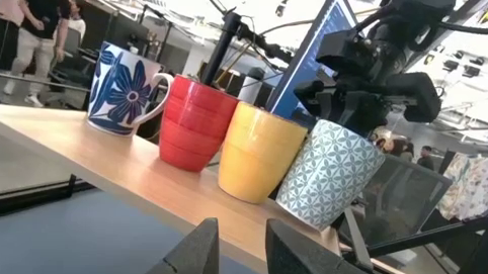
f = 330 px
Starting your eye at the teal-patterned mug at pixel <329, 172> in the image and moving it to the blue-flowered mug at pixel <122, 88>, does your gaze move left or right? left
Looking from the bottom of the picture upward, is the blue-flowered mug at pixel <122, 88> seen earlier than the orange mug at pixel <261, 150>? no
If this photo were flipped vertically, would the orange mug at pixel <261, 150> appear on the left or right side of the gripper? right
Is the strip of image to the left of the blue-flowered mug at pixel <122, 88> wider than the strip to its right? no
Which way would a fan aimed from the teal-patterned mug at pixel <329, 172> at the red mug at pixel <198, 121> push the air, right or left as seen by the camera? left
